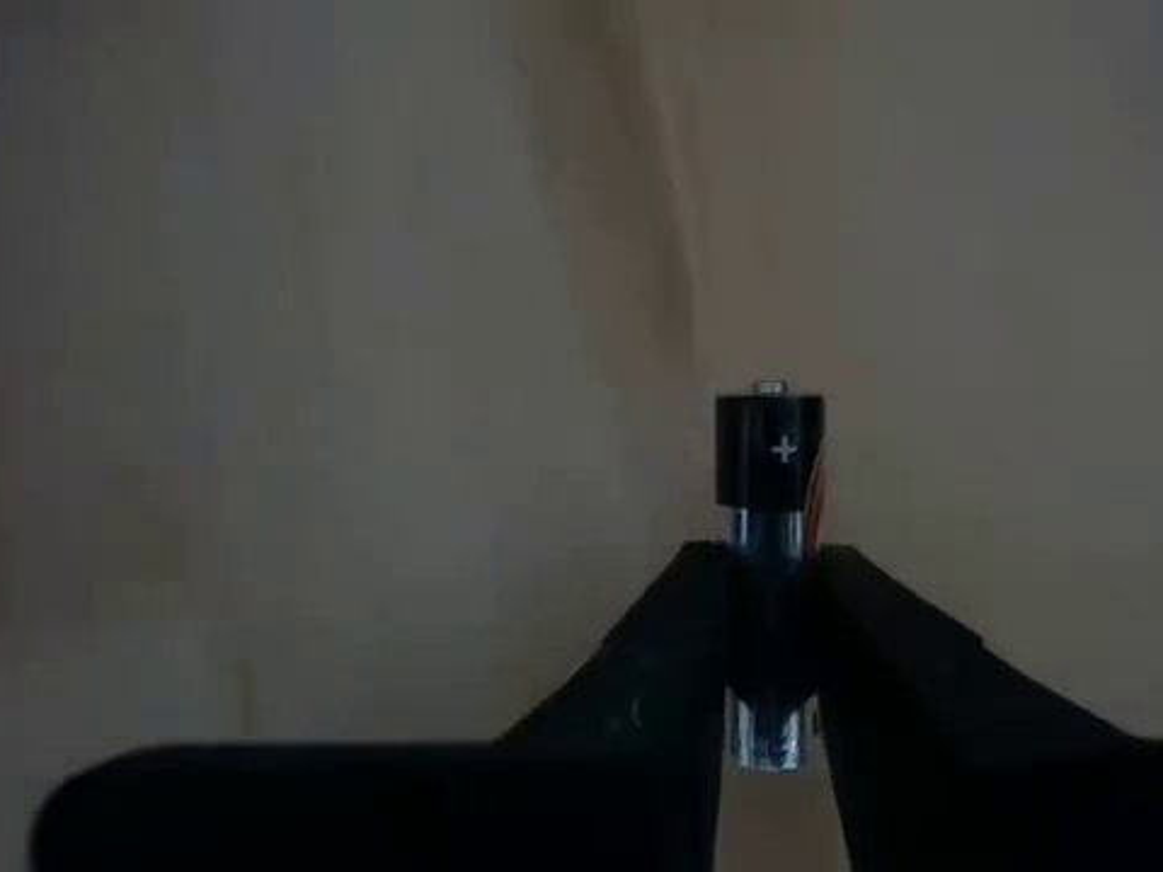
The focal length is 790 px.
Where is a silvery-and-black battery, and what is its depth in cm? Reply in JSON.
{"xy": [766, 420], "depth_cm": 9.3}
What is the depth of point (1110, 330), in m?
0.146
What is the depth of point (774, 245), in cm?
14.7
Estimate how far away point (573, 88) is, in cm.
15.2
